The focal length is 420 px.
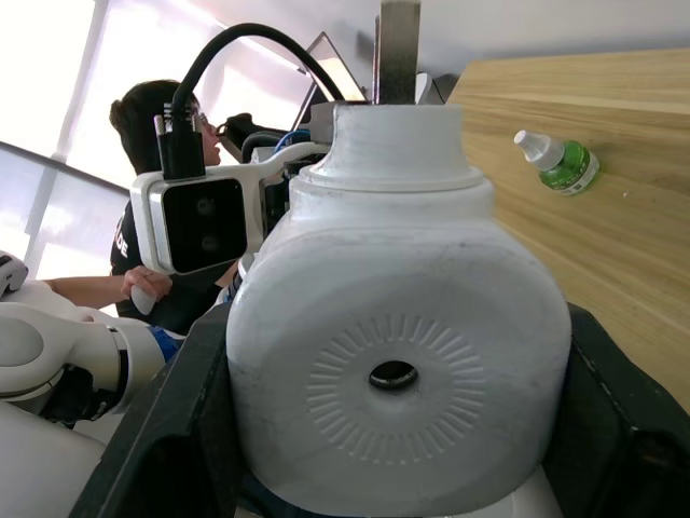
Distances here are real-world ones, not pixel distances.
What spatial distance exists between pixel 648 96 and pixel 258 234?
1.221ft

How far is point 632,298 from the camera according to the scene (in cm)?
31.2

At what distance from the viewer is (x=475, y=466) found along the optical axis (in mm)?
73

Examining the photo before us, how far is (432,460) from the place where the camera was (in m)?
0.073

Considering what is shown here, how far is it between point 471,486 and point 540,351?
0.028 m

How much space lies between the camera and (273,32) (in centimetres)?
21.7

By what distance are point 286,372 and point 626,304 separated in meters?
0.332

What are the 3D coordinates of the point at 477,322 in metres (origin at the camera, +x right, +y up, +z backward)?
(0.020, -0.010, -0.064)

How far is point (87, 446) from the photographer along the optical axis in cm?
24.5

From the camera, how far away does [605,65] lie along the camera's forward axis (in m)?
0.426

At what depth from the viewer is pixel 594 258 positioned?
0.351 metres

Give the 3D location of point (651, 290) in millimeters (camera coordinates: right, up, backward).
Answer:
(223, -24, -302)

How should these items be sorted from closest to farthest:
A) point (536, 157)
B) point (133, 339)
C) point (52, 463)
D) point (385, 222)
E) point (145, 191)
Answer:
point (385, 222), point (145, 191), point (52, 463), point (133, 339), point (536, 157)

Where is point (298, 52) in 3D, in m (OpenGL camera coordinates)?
(-0.026, 0.115, -0.234)

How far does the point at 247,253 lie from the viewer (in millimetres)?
211

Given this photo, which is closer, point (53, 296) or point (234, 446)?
point (234, 446)

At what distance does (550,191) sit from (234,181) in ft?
1.128

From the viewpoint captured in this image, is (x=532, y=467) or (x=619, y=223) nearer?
(x=532, y=467)

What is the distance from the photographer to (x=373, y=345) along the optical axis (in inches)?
2.61

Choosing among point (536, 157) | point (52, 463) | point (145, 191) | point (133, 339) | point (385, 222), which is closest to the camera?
point (385, 222)

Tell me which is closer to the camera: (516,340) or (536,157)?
(516,340)
